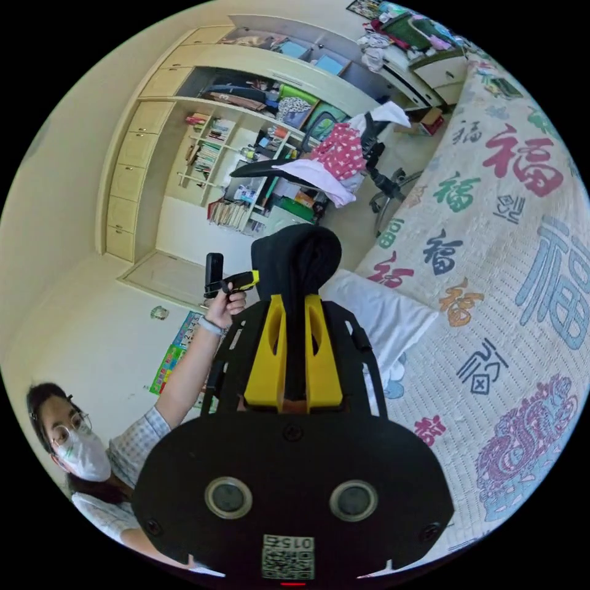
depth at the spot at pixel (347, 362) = 7.1 cm.
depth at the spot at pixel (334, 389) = 6.1 cm.
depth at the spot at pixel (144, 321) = 126.1 cm.
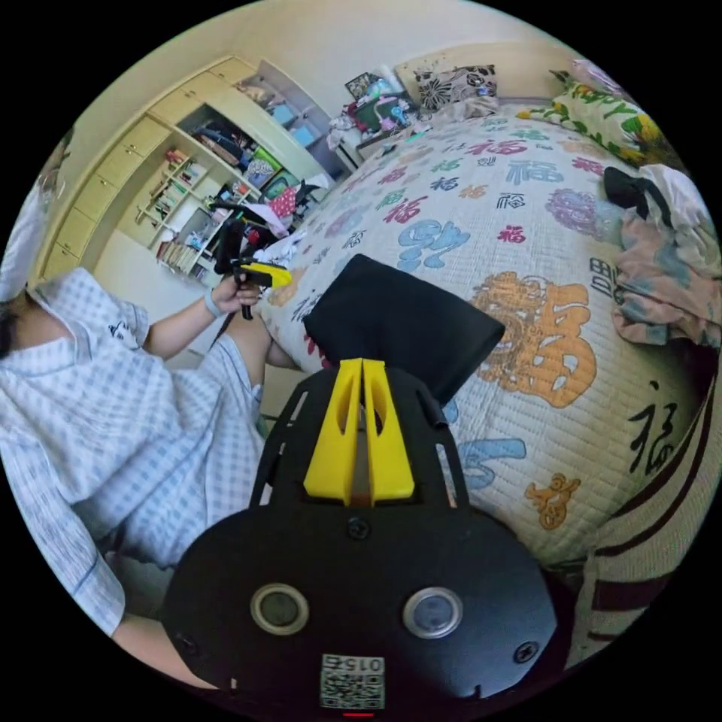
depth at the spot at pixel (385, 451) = 6.9 cm.
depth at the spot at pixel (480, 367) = 21.2 cm.
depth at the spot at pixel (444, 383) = 20.8 cm.
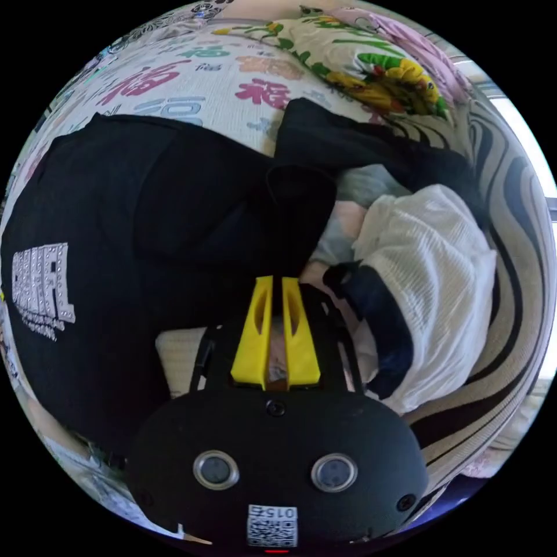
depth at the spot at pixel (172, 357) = 15.2 cm.
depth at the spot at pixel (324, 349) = 6.8 cm.
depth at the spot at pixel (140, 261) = 14.0 cm.
